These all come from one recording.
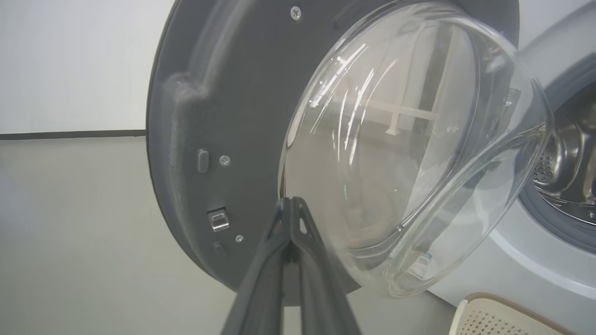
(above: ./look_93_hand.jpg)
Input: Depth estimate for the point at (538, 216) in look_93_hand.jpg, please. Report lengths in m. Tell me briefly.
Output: Close to 0.37 meters.
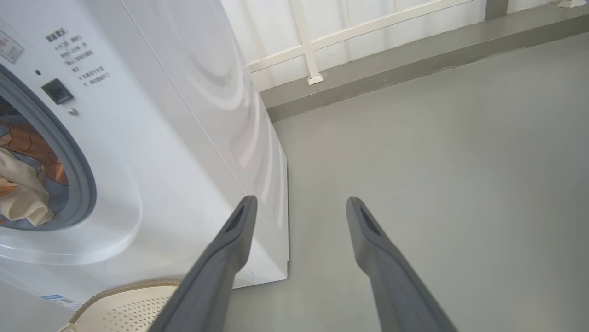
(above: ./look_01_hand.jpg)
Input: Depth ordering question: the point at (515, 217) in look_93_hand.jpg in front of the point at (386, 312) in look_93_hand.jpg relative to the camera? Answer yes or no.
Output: Yes
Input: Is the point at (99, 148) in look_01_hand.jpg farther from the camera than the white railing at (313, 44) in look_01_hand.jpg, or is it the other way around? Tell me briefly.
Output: Looks like the white railing at (313, 44) in look_01_hand.jpg.
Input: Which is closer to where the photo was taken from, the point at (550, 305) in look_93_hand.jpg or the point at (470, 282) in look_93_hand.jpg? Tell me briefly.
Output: The point at (550, 305) in look_93_hand.jpg is closer.
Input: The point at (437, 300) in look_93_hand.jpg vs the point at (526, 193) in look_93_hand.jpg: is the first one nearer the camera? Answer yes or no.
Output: No
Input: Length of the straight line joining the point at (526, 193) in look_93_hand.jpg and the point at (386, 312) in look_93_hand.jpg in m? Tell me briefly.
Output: The distance is about 0.37 meters.
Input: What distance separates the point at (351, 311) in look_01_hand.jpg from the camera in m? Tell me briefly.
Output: Somewhere near 0.39 meters.
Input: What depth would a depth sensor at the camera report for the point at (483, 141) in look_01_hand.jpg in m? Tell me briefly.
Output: Maybe 0.57 meters.
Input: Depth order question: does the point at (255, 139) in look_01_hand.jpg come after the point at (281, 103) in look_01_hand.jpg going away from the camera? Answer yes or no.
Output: No
